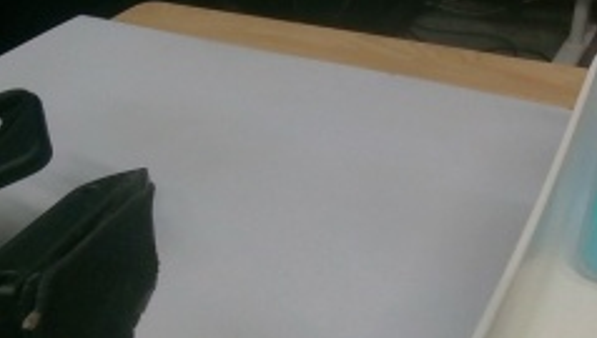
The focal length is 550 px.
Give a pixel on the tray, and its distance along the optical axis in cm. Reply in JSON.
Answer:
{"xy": [510, 284], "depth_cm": 15.9}

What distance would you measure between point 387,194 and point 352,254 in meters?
0.053

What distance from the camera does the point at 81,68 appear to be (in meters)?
0.528

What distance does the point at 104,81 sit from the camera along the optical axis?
500mm

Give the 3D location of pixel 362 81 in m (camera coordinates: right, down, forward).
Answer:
(0.053, -0.072, 0.443)

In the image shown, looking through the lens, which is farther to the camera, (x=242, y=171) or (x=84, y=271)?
(x=242, y=171)

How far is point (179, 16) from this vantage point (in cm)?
64.4

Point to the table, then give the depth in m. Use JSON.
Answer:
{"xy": [322, 196], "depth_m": 0.341}

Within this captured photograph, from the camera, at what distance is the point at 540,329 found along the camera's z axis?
0.243 m

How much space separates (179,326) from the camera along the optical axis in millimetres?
279

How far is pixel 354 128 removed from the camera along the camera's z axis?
0.392m

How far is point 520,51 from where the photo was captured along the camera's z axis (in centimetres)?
165.9

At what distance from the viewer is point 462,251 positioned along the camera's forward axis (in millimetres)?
290

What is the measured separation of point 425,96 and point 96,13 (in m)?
1.195

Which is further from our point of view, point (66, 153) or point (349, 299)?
point (66, 153)

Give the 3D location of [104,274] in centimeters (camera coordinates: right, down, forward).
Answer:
(-2.7, 1.5, 7.8)

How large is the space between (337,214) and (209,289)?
0.086 m

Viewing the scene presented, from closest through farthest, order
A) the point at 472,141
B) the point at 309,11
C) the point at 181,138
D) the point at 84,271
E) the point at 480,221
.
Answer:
the point at 84,271, the point at 480,221, the point at 472,141, the point at 181,138, the point at 309,11

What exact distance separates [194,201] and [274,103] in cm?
11.7
